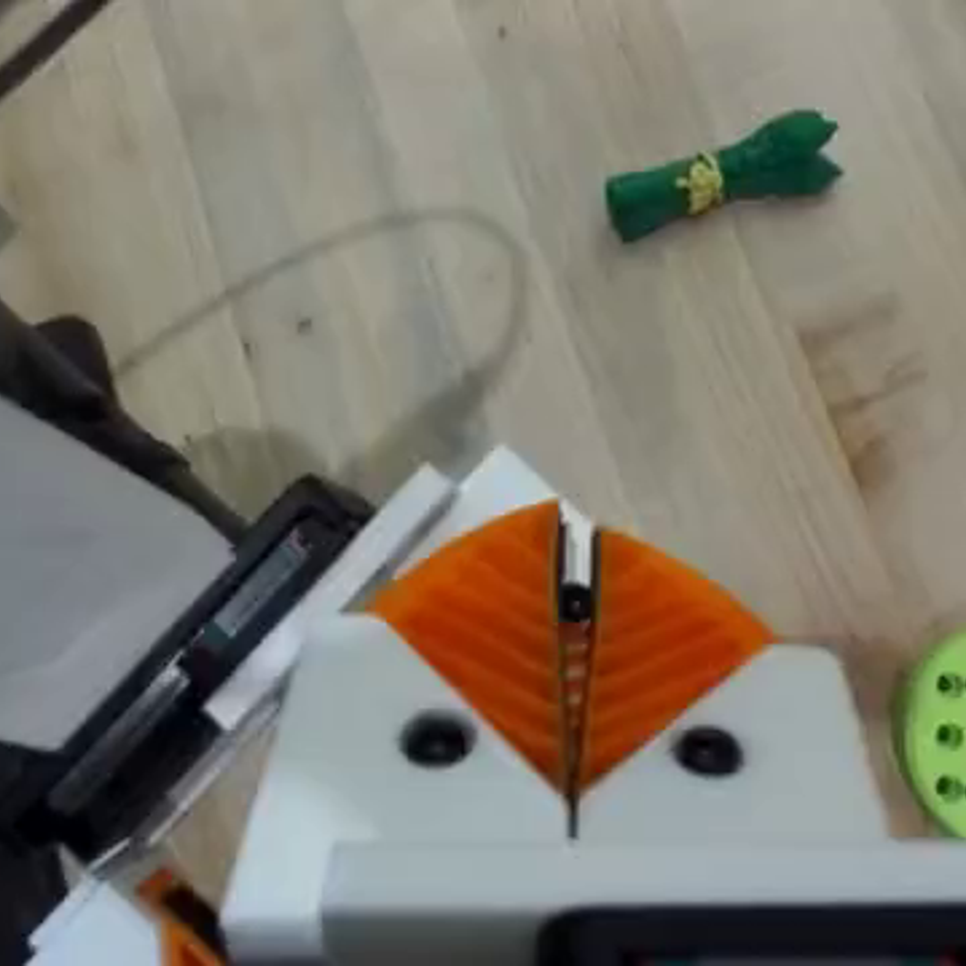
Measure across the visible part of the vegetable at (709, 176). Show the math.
Real size ≈ 9.4 cm
Edges: (604, 203), (823, 149)
Apparent size = √((823 - 604)² + (203 - 149)²) = 226 px
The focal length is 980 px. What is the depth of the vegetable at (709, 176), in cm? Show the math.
Distance from the camera = focal length × real size / apparent size = 980 × 9.4 / 226 = 40.8 cm
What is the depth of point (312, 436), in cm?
42.4
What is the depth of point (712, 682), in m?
0.144
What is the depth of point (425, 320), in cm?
43.0
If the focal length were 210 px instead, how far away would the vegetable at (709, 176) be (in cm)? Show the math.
Distance from the camera = focal length × real size / apparent size = 210 × 9.4 / 226 = 8.7 cm
